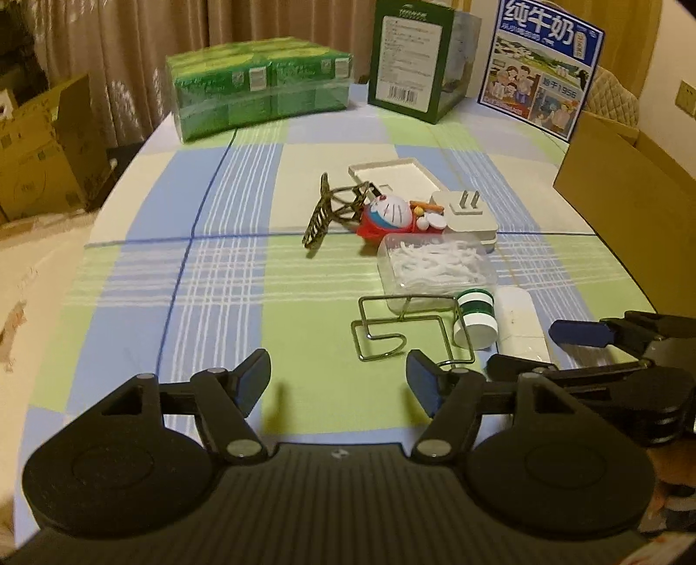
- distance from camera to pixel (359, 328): 8.8 in
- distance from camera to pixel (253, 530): 1.5 in
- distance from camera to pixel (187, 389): 3.5 in
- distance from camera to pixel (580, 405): 2.6 in
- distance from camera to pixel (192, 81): 12.9 in
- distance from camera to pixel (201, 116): 14.5 in
